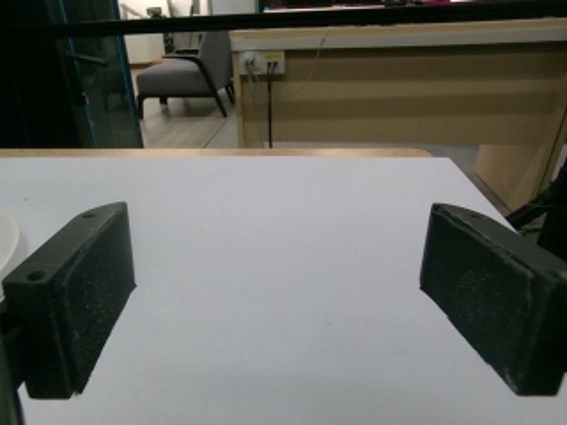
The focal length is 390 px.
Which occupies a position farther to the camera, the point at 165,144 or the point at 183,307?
the point at 165,144

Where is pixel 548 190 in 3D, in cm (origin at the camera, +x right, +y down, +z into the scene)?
(77.1, -6.5, 117.7)

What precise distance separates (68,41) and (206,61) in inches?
73.11

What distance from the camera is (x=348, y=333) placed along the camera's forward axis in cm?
18.0

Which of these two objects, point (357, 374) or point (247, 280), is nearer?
point (357, 374)

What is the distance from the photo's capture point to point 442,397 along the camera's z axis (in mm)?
151

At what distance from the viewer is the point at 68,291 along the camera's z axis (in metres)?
0.066

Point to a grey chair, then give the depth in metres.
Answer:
[183,75], 3.047 metres

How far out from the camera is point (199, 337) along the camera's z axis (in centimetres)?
17.8

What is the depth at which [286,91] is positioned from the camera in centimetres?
145.7

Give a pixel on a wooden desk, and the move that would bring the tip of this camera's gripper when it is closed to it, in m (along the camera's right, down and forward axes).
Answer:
(413, 80), offset (0.464, -0.481, 1.304)

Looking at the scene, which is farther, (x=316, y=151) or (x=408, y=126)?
(x=408, y=126)

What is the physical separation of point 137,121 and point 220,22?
46.84 inches

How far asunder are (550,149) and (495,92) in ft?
1.000

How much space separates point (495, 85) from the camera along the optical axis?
1.412 metres

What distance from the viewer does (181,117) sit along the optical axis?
10.774 ft

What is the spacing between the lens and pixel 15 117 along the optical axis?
121.8 centimetres

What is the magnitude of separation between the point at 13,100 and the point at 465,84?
5.086 feet

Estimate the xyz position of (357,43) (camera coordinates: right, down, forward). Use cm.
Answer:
(25.0, -58.2, 134.1)
